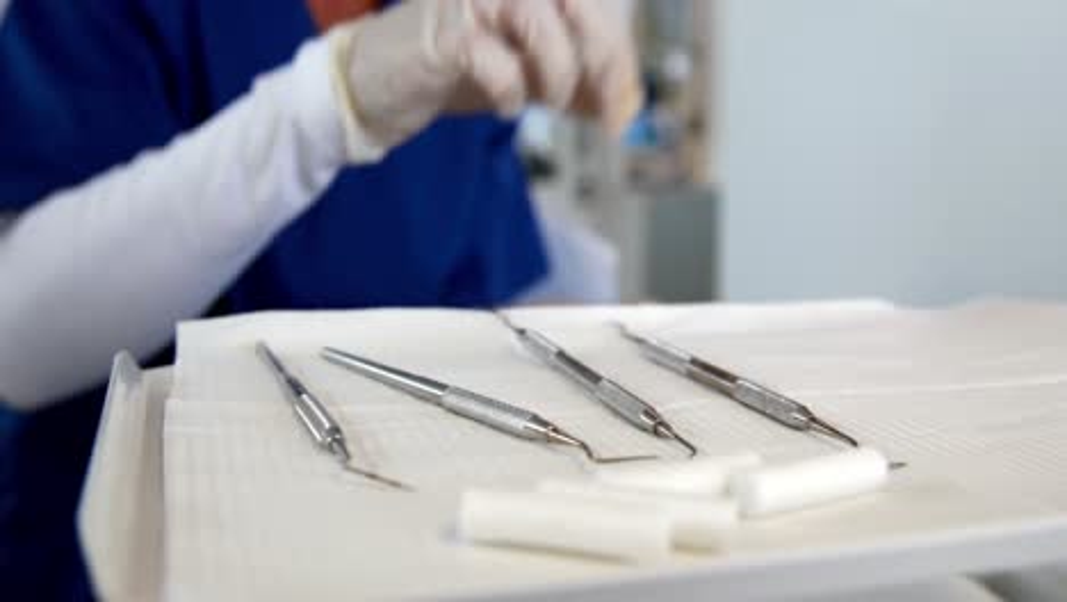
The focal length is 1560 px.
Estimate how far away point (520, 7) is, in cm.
73.1
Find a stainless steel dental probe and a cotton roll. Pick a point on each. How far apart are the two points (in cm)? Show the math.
Stainless steel dental probe: at (468, 404), depth ≈ 53.1 cm
Cotton roll: at (566, 525), depth ≈ 40.6 cm
Offset across the image ≈ 3.9 cm
Depth offset = 53.1 - 40.6 = 12.5 cm
Distance = √(offset across the image² + depth offset²) = √(3.9² + 12.5²) = 13.1 cm
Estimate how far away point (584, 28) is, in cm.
77.7
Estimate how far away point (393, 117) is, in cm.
77.7
